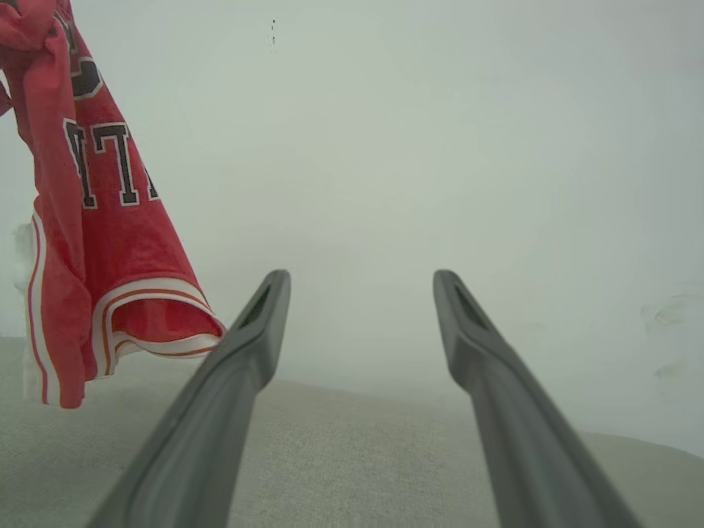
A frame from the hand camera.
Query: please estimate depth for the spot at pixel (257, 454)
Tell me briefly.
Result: From the viewpoint of this photo, the spot at pixel (257, 454) is 34.4 cm away.
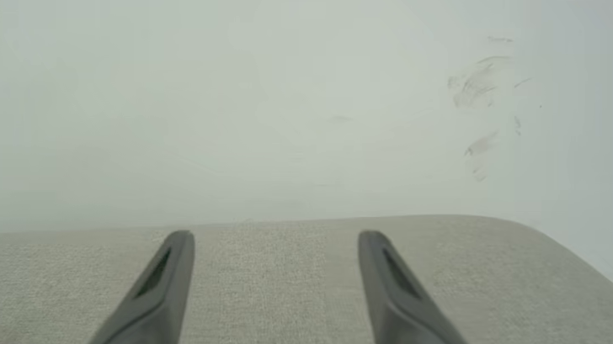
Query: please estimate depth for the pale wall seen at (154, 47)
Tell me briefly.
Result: From the viewpoint of this photo, the pale wall seen at (154, 47) is 52.8 cm away.
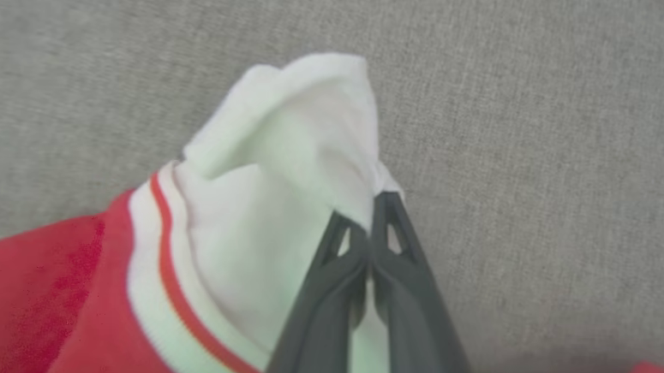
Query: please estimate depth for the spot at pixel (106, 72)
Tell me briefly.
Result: From the viewpoint of this photo, the spot at pixel (106, 72) is 15.7 cm away.
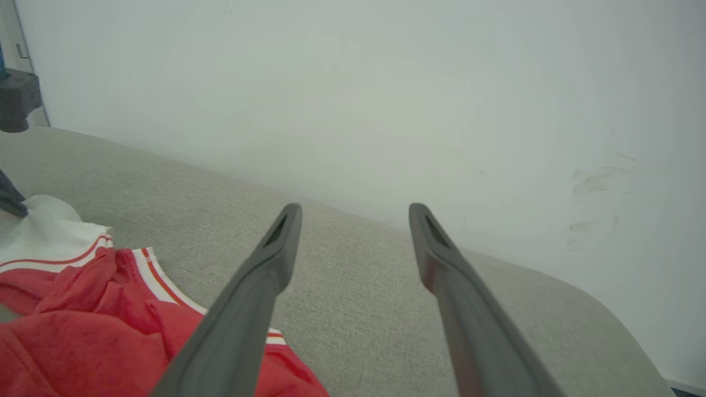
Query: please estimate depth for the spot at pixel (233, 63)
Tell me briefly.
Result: From the viewpoint of this photo, the spot at pixel (233, 63) is 54.1 cm away.
